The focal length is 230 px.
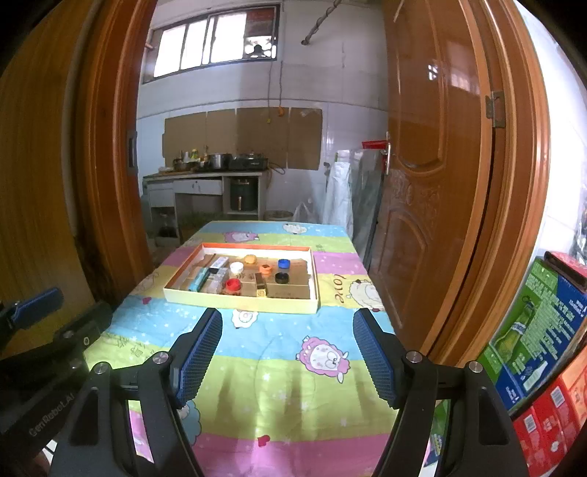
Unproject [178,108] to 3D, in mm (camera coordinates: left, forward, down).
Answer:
(1262, 1971, -1629)

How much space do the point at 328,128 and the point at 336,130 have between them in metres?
0.089

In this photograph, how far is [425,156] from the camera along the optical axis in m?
0.669

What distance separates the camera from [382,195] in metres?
1.216

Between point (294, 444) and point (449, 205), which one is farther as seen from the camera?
point (449, 205)

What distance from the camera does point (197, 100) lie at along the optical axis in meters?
1.945

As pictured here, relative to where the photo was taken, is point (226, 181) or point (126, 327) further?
point (226, 181)

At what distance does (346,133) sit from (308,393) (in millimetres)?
2354

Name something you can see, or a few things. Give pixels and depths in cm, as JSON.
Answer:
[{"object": "striped tablecloth", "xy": [272, 385], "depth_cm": 26.0}, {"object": "shallow tray", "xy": [242, 303], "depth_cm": 39.0}]

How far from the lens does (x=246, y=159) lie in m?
1.745

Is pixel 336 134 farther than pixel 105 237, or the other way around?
pixel 336 134

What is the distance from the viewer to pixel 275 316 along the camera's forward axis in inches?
15.32

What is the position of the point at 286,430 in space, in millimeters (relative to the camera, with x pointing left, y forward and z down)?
(3, 201, 207)

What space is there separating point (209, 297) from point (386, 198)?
1.095 metres

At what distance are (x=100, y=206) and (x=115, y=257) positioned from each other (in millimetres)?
116

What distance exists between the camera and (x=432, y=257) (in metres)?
0.633

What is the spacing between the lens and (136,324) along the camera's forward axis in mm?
328

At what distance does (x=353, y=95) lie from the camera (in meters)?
1.884
